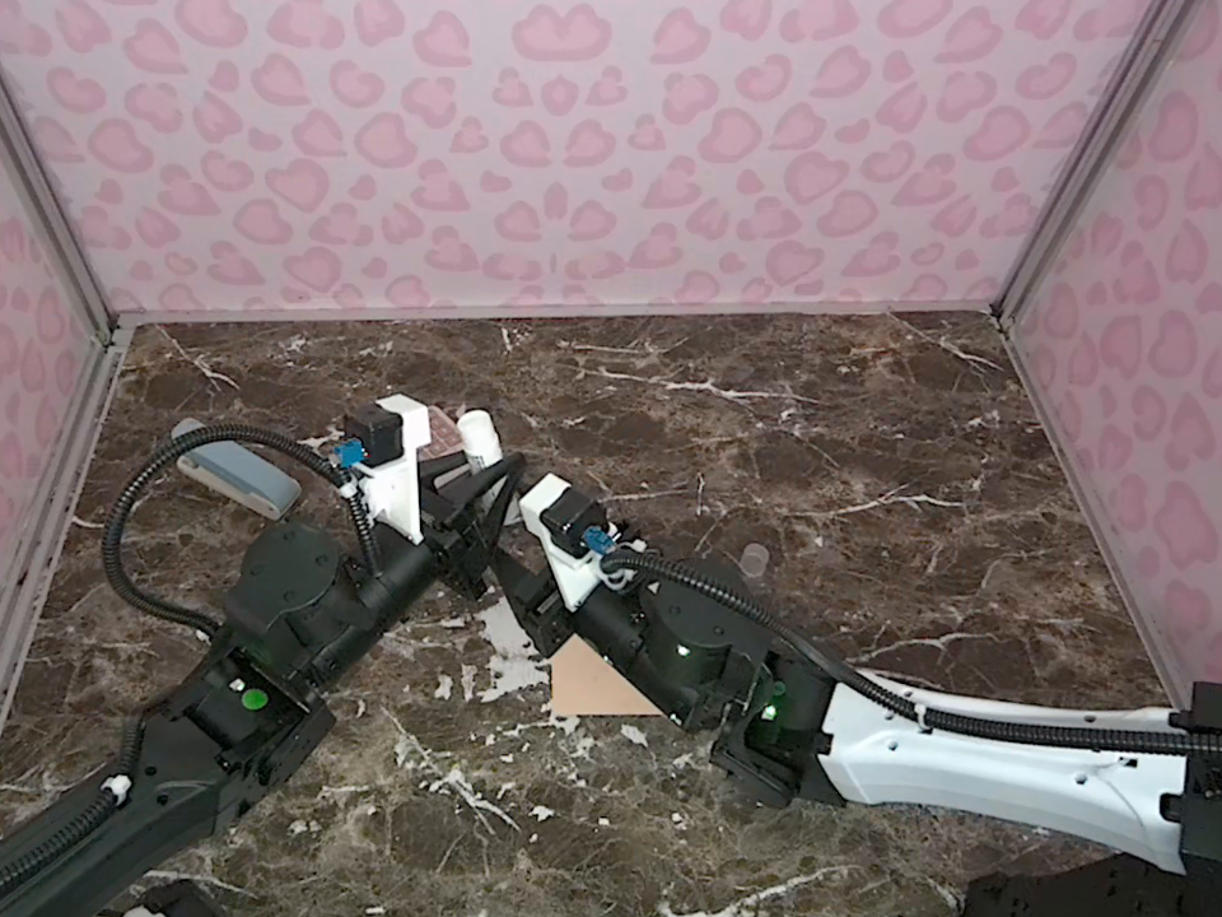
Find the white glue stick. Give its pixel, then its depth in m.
(481, 443), 0.664 m
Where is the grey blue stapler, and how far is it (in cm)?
(239, 471), 102.7 cm
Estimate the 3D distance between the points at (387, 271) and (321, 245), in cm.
9.1
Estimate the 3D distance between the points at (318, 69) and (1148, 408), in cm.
96.0
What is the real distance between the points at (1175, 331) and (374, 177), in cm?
87.9
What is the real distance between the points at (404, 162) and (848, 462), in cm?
61.4
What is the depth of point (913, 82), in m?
1.026
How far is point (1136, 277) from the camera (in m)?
1.042
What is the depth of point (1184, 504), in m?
0.971
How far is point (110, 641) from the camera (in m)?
0.951
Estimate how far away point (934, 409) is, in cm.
113.0
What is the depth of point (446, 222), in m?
1.161
